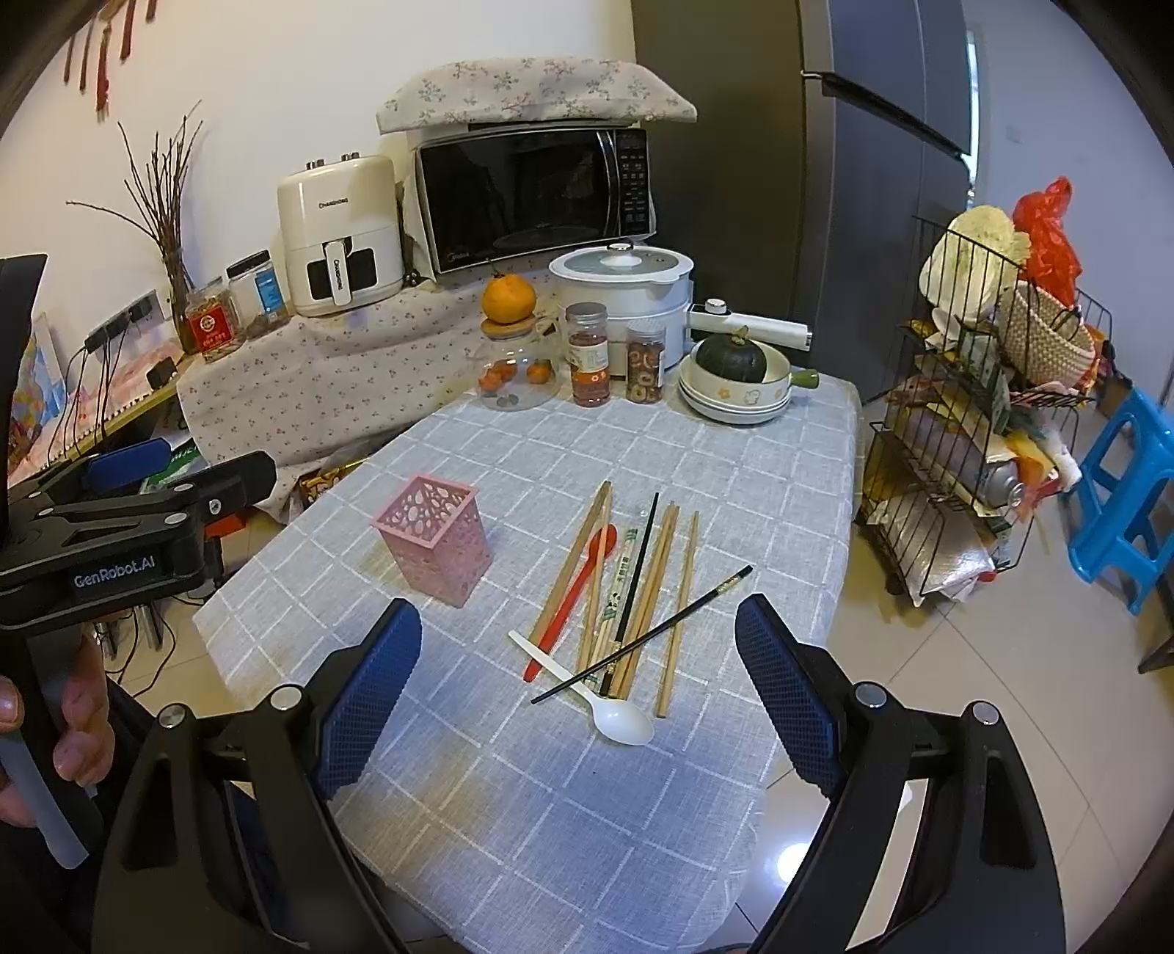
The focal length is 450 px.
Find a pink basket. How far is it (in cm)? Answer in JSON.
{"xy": [430, 501], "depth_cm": 43.5}
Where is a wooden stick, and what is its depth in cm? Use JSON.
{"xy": [605, 488], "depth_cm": 53.6}
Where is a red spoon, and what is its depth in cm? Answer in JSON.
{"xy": [548, 641], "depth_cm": 38.6}
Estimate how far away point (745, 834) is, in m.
0.241
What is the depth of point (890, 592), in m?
0.656
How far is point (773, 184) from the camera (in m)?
0.680
